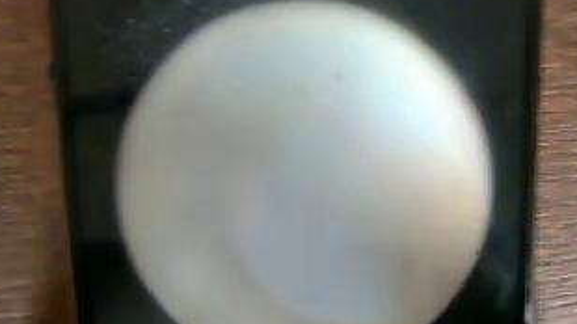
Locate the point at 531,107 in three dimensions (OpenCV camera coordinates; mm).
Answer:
(40, -9, 97)

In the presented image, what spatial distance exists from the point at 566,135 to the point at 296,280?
52 millimetres

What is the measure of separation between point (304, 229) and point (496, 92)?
38 mm

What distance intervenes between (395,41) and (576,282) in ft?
0.174

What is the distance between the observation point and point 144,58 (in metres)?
0.092

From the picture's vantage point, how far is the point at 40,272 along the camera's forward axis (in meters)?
0.099

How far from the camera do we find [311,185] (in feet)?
0.311

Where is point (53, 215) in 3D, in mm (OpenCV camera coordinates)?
(-37, 9, 98)

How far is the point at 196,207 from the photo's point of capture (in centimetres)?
9.5

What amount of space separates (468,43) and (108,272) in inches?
2.62

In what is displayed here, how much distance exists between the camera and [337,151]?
0.309 feet

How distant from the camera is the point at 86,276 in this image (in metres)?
0.095

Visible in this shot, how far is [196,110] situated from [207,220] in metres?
0.017

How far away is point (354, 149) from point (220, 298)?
32 millimetres

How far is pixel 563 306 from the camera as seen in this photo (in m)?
0.103

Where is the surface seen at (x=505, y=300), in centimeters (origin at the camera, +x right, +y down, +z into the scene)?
(3.6, 2.3, 9.8)

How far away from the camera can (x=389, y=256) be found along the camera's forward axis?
9.6 centimetres

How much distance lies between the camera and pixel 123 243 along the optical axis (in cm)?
9.5
